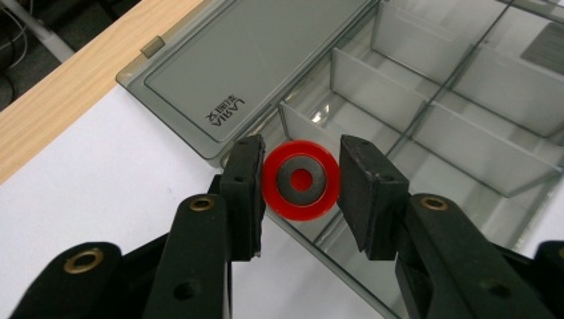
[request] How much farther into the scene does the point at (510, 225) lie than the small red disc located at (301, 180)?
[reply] Depth-wise, the point at (510, 225) exceeds the small red disc located at (301, 180) by 6.6 cm.
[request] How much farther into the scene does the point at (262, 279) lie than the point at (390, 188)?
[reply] Depth-wise, the point at (262, 279) exceeds the point at (390, 188) by 9.3 cm.
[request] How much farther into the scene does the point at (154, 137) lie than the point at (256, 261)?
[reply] Depth-wise, the point at (154, 137) exceeds the point at (256, 261) by 4.5 cm.
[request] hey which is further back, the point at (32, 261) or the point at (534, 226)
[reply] Of the point at (32, 261) and the point at (534, 226), the more remote from the camera is the point at (32, 261).
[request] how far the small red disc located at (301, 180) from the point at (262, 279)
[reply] The small red disc located at (301, 180) and the point at (262, 279) sit about 9.7 cm from each other.
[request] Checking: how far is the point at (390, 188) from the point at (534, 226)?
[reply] The estimated distance from the point at (534, 226) to the point at (390, 188) is 14.4 cm.
